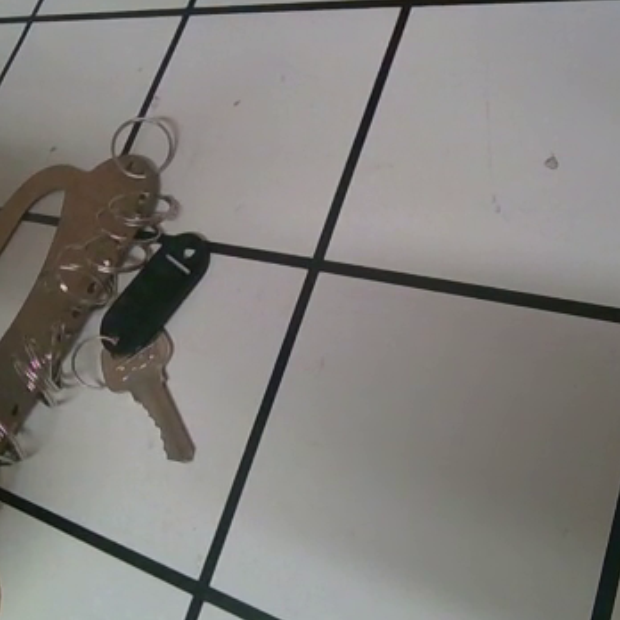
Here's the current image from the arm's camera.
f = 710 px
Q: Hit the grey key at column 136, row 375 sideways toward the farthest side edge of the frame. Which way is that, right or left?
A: Right.
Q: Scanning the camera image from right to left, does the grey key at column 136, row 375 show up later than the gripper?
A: Yes.
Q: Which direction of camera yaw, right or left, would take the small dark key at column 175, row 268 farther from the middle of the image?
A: Right.
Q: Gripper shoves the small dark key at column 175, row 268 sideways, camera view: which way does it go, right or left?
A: Left.
